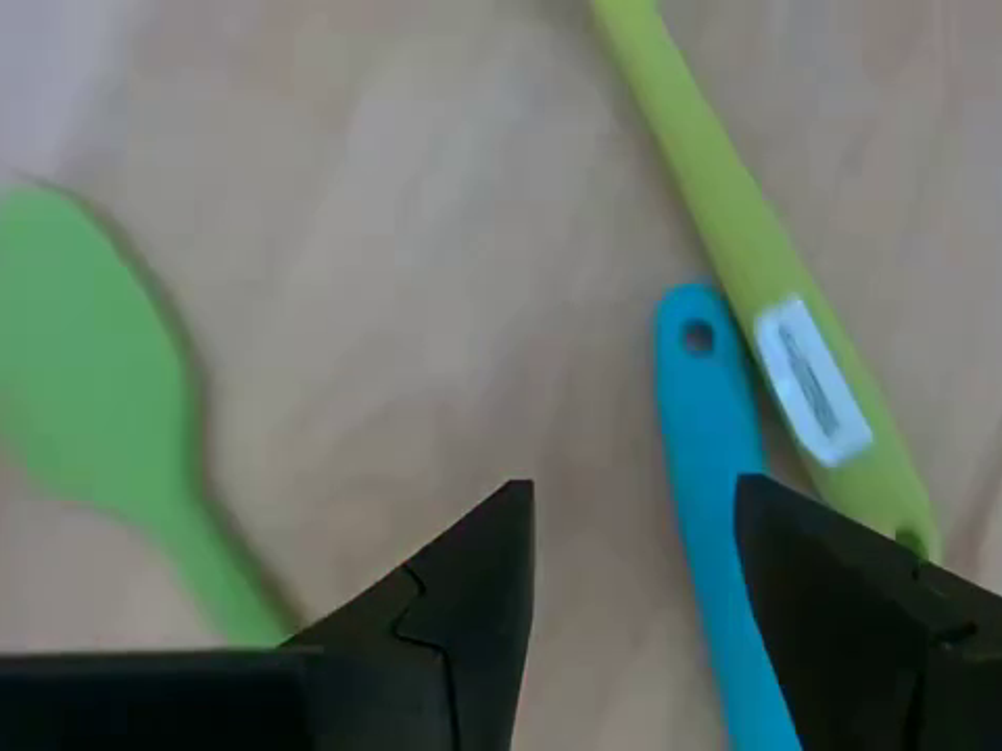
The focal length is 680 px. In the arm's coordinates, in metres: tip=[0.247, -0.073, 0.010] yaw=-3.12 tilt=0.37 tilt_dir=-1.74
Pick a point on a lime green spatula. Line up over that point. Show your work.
Lime green spatula: at (771, 345)
Where the gripper would land: (612, 483)
Offset right in the image ≈ 0.026 m
Offset up in the image ≈ 0.025 m
Image right, in the arm's axes = (cos(yaw), sin(yaw)) = (cos(-3.12), sin(-3.12)) = (-1.000, -0.022)
Image up, in the arm's axes = (-sin(yaw), cos(yaw)) = (0.022, -1.000)
Move = offset right * image right + offset up * image up = 0.026 * (-1.000, -0.022) + 0.025 * (0.022, -1.000) = (-0.025, -0.026) m
New position = tip + move = (0.247, -0.073) + (-0.025, -0.026) = (0.222, -0.099) m
Length of the move = sqrt((-0.025)^2 + (-0.026)^2) = 0.036 m
Already lined up (within 0.02 m)? 0.036 >= 0.02, so no
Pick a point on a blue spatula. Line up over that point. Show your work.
Blue spatula: at (719, 524)
Where the gripper would land: (612, 483)
Offset right in the image ≈ 0.019 m
Offset up in the image ≈ -0.006 m
Image right, in the arm's axes = (cos(yaw), sin(yaw)) = (cos(-3.12), sin(-3.12)) = (-1.000, -0.022)
Image up, in the arm's axes = (-sin(yaw), cos(yaw)) = (0.022, -1.000)
Move = offset right * image right + offset up * image up = 0.019 * (-1.000, -0.022) + (-0.006) * (0.022, -1.000) = (-0.019, 0.006) m
New position = tip + move = (0.247, -0.073) + (-0.019, 0.006) = (0.228, -0.067) m
Length of the move = sqrt((-0.019)^2 + 0.006^2) = 0.01992 m
Already lined up (within 0.02 m)? 0.01992 < 0.02, so yes
